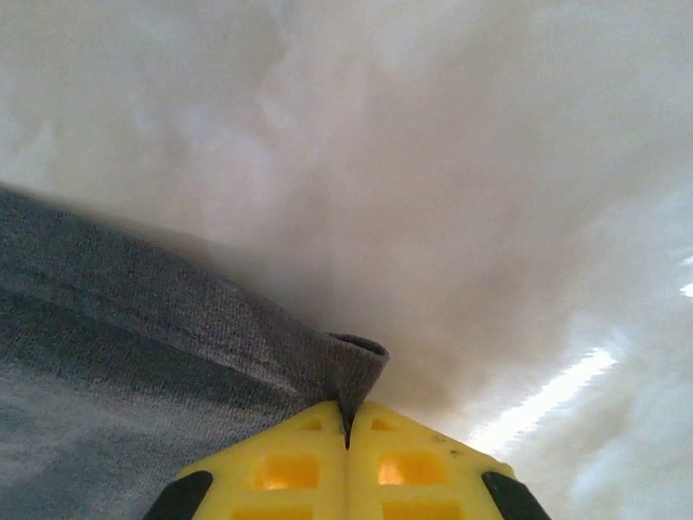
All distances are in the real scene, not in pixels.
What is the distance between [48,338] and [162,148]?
5.6 cm

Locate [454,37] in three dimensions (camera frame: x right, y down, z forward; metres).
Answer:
(0.019, -0.040, 0.075)

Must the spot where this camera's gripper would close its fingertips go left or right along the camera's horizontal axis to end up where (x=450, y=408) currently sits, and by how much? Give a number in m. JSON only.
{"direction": "right", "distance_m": 0.023}

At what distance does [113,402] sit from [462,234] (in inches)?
3.72

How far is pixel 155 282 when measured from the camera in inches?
3.89

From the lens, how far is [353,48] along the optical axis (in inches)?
3.09

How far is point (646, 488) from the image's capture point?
9.3 centimetres

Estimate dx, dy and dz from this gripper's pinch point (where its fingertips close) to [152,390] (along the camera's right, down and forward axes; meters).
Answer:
(-0.049, -0.004, 0.011)

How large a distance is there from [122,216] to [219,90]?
0.123 feet

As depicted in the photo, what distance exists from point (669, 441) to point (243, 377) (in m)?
0.09

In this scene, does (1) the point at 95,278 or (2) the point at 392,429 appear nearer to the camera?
(2) the point at 392,429

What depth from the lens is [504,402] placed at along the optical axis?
9.3 cm

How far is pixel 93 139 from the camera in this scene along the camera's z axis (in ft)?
0.31

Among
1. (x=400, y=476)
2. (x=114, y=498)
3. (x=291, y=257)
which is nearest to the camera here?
(x=400, y=476)

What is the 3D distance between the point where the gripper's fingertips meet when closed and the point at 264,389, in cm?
2.2

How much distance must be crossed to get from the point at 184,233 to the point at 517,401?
0.08 metres

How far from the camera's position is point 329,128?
0.274 ft

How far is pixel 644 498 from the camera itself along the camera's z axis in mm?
94

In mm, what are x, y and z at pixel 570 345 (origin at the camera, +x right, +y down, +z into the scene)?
(46, 16, 87)

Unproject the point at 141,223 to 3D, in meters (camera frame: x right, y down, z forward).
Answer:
(-0.047, -0.009, 0.098)

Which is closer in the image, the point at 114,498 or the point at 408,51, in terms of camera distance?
the point at 408,51

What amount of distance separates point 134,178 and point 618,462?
0.407ft

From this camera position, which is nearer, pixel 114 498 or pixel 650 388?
pixel 650 388

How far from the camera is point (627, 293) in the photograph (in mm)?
82

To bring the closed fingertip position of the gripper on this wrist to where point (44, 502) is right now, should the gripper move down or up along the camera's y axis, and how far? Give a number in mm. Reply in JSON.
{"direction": "down", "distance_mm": 36}

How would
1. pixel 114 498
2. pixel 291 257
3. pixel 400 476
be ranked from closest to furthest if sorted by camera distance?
pixel 400 476
pixel 291 257
pixel 114 498

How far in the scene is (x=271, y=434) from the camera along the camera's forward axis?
7.5cm
